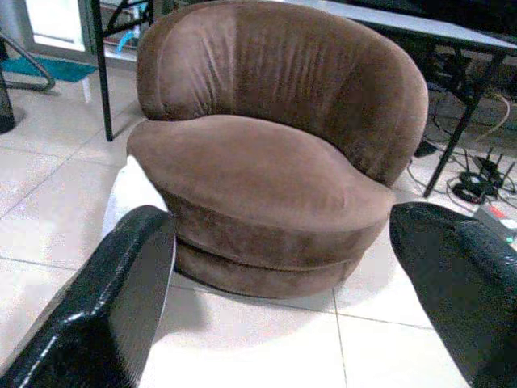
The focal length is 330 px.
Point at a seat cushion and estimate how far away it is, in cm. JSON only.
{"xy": [262, 194], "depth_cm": 74.8}
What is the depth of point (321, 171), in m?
0.856
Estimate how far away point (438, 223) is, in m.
0.079
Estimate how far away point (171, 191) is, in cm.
76.4
